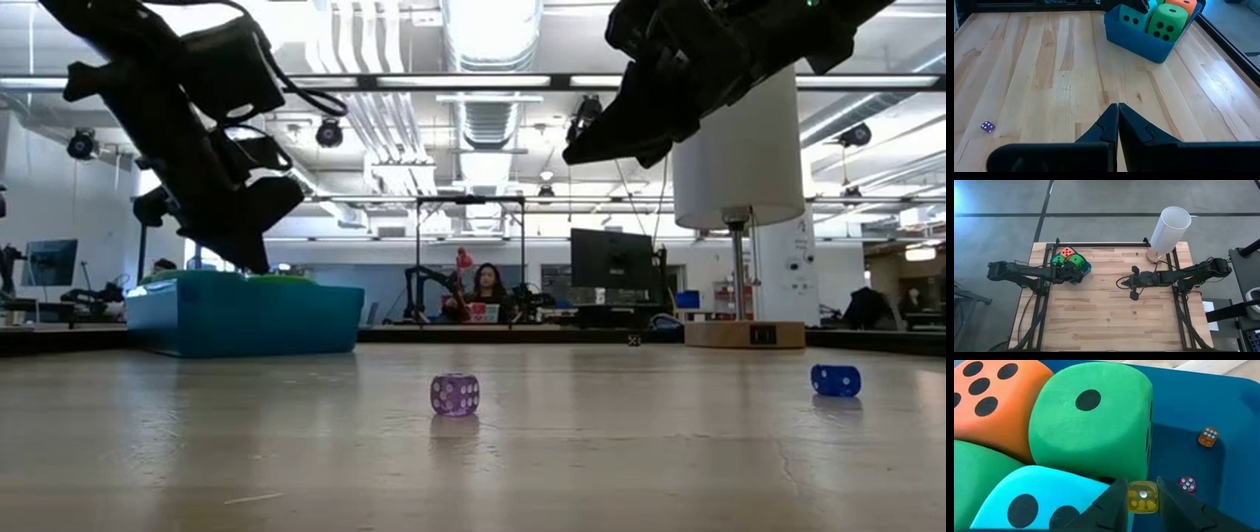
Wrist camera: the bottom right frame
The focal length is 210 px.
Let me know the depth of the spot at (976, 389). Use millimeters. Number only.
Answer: 162
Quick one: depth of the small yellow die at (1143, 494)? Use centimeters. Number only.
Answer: 9.7
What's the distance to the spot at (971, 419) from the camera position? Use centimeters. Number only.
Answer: 15.0
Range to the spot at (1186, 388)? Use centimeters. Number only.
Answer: 15.6
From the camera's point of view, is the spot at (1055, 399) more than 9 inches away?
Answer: no
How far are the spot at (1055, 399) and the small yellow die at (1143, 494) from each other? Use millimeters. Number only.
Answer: 89
